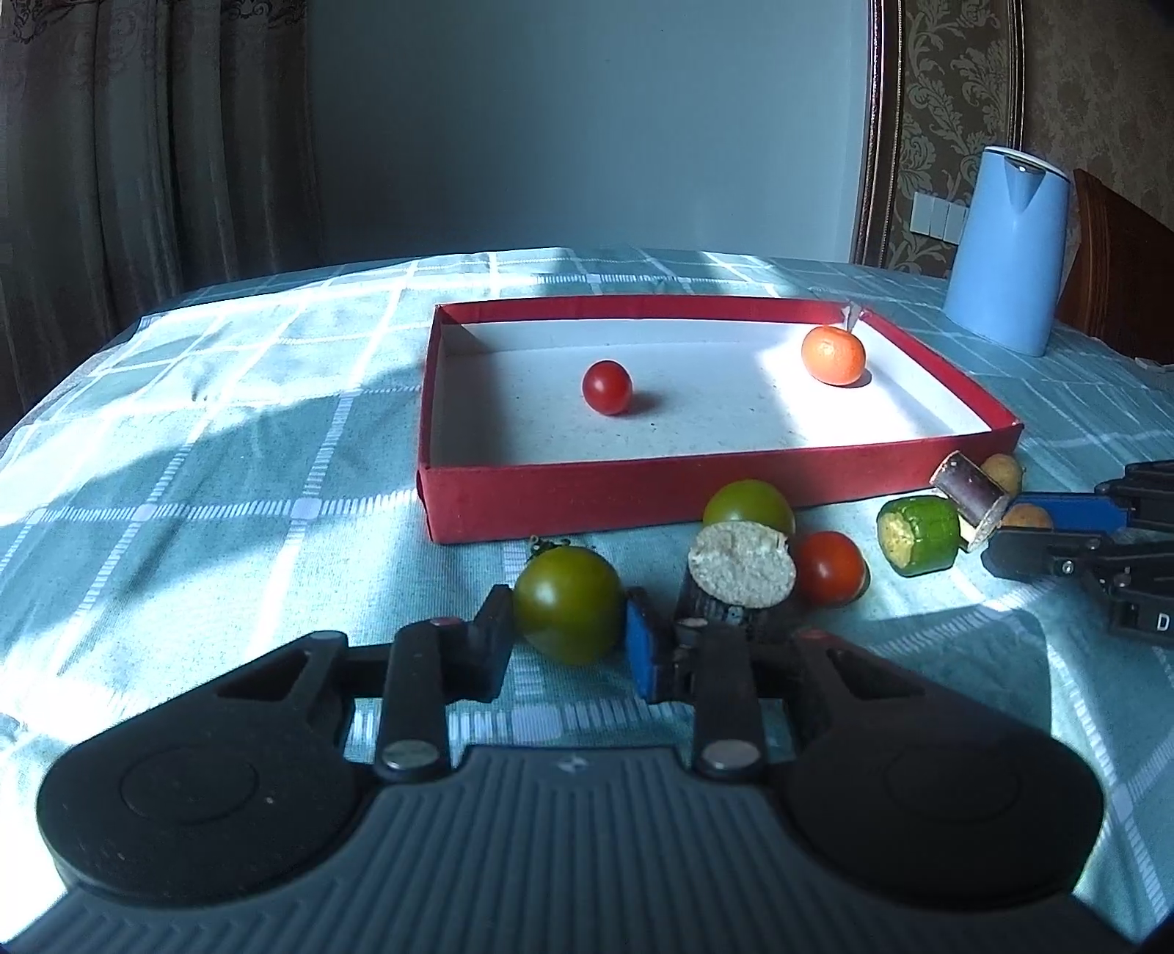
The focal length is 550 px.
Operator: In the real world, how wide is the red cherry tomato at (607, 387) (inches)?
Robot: 1.0 in
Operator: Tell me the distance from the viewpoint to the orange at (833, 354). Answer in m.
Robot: The camera is 0.317 m from the orange at (833, 354).
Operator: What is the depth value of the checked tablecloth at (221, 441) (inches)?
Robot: Close to 10.1 in.
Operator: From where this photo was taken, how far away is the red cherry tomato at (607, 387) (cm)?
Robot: 27.2 cm, roughly.
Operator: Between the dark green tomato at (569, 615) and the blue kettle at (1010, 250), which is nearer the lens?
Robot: The closer one is the dark green tomato.
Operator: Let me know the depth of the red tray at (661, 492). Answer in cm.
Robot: 20.1 cm.
